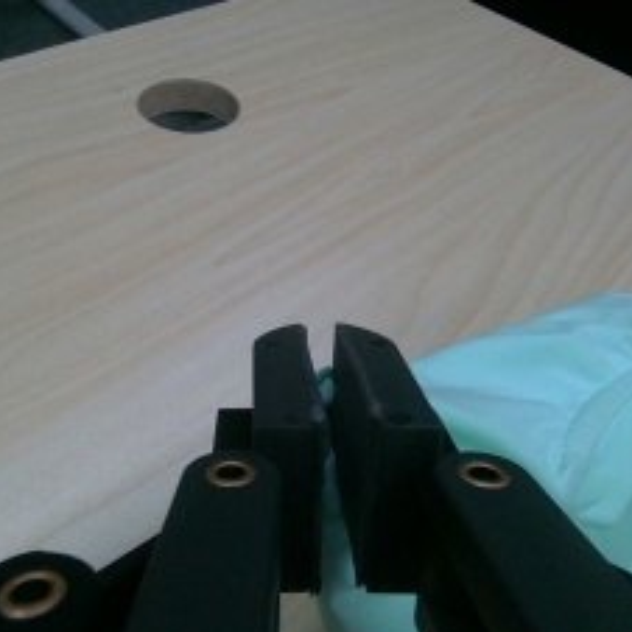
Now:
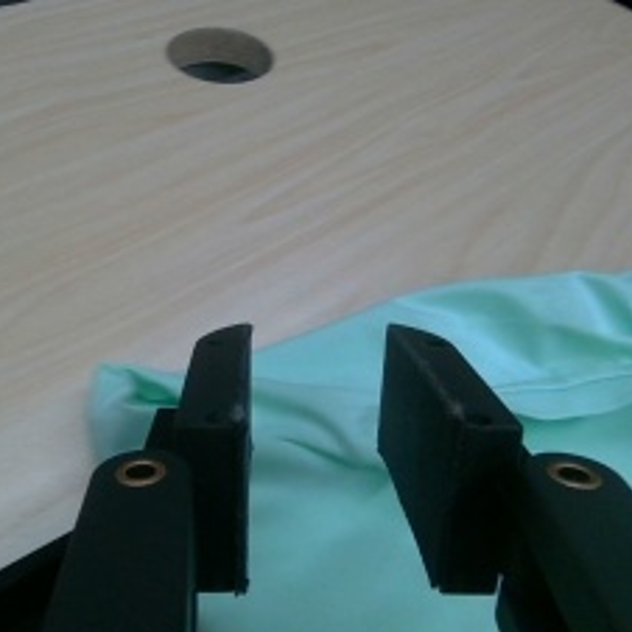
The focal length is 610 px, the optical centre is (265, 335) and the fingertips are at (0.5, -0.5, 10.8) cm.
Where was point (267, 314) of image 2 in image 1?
[239, 353]
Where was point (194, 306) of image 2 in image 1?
[170, 348]
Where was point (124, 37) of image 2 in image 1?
[97, 91]
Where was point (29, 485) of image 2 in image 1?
[19, 525]
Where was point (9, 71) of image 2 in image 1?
out of view
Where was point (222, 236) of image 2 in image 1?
[195, 280]
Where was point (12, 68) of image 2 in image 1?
out of view
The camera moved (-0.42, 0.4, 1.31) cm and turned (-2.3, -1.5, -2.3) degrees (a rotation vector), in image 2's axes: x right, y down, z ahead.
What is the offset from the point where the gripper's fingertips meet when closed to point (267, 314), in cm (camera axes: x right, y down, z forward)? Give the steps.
In image 1: (239, 353)
Lens distortion: small
With the camera's turn undone = (239, 353) rotated by (2.3, 1.5, 2.3) degrees = (255, 328)
Shift in y = 328 - 314 = 14 px
Pixels from centre = 328 - 335 = -7 px
Depth = (focal length · move down - pixels from centre · move ahead) / shift = (610 · 0.4 - (-7) · 1.31) / 14 = (244 - (-9.17)) / 14 = 253.17 / 14 = 18.1 cm
Right of the camera = (x - centre x) · depth / focal length = (267 - 265) · 18.1 / 610 = 0.1 cm
Down from the camera = (y - centre y) · depth / focal length = (314 - 335) · 18.1 / 610 = -0.6 cm
Offset = (right, down, depth) - fingertips = (0.1, -0.6, 18.1) - (0.5, -0.5, 10.8) = (-0.4, -0.1, 7.3) cm
Between the fingers? no
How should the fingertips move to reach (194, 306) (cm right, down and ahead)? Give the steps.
In image 1: (170, 348)
Lens distortion: small
With the camera's turn undone = (170, 348) rotated by (2.3, 1.5, 2.3) degrees = (186, 320)
Shift in y = 320 - 306 = 14 px
Pixels from centre = 320 - 335 = -15 px
Depth = (focal length · move down - pixels from centre · move ahead) / shift = (610 · 0.4 - (-15) · 1.31) / 14 = (244 - (-19.65)) / 14 = 263.65 / 14 = 18.8 cm
Right of the camera = (x - centre x) · depth / focal length = (194 - 265) · 18.8 / 610 = -2.2 cm
Down from the camera = (y - centre y) · depth / focal length = (306 - 335) · 18.8 / 610 = -0.9 cm
Offset = (right, down, depth) - fingertips = (-2.2, -0.9, 18.8) - (0.5, -0.5, 10.8) = (-2.7, -0.4, 8.0) cm
Between the fingers? no
